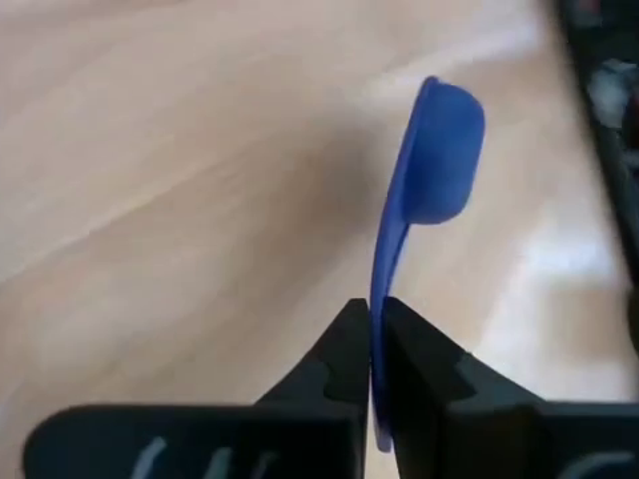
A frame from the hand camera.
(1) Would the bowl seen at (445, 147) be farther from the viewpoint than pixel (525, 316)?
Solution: No.
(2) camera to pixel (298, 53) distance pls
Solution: 16.9 cm.
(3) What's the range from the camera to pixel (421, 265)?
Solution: 20.7 cm.
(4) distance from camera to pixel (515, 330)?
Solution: 27.5 cm.
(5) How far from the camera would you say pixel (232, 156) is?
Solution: 13.8 cm.
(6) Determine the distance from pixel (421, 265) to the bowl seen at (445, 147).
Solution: 8.1 cm.
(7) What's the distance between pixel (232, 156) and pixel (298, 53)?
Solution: 5.9 cm.
